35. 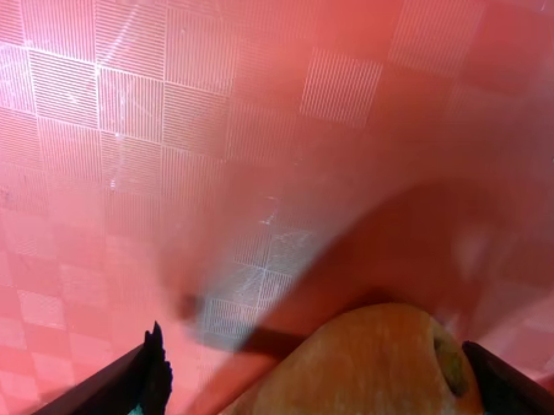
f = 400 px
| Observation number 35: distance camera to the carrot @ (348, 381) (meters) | 0.07 |
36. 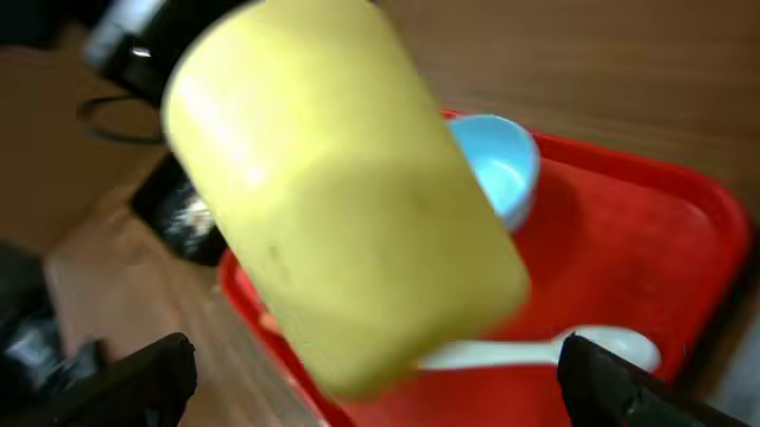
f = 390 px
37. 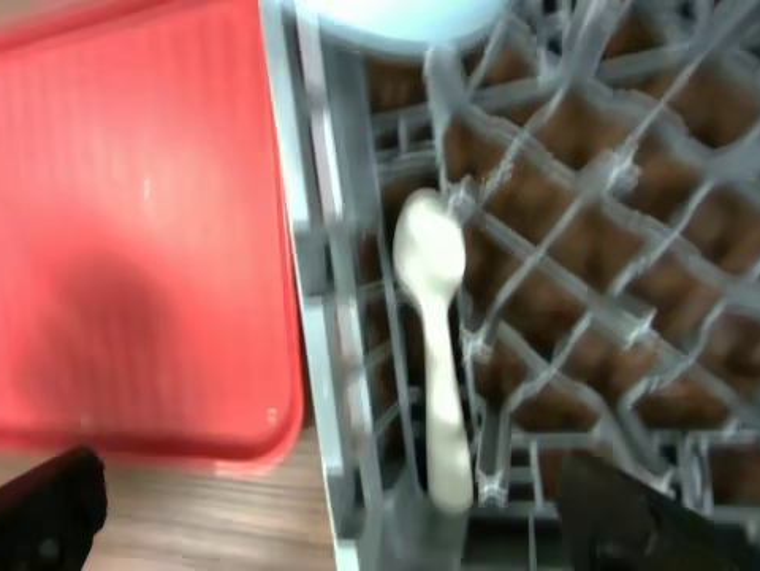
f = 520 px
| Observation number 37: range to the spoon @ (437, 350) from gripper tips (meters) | 0.17 |
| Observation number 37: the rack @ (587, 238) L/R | right |
